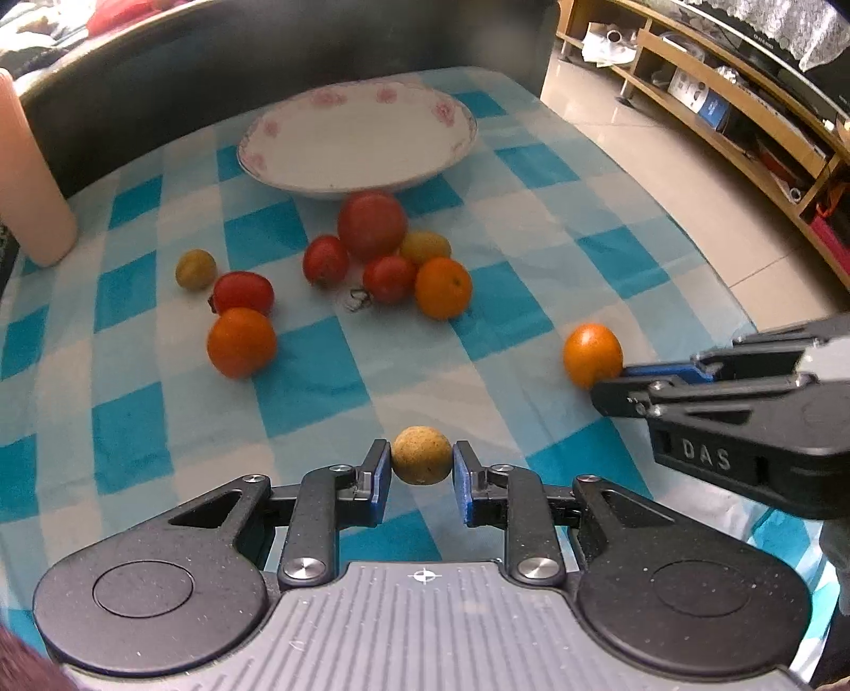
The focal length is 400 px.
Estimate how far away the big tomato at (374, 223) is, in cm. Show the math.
Physical size ~ 4.2 cm
Edges: (338, 237), (404, 212)
Size in pixels = sqrt((404 - 338)**2 + (237 - 212)**2) = 71 px
Distance = focal length * physical size / size in pixels = 400 * 4.2 / 71 = 23.7 cm
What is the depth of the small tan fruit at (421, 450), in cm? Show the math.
Physical size ~ 2.3 cm
Edges: (420, 426), (423, 486)
Size in pixels = sqrt((423 - 420)**2 + (486 - 426)**2) = 60 px
Distance = focal length * physical size / size in pixels = 400 * 2.3 / 60 = 15.3 cm
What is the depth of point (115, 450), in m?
0.169
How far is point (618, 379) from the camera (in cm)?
16.4
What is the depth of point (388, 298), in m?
0.212
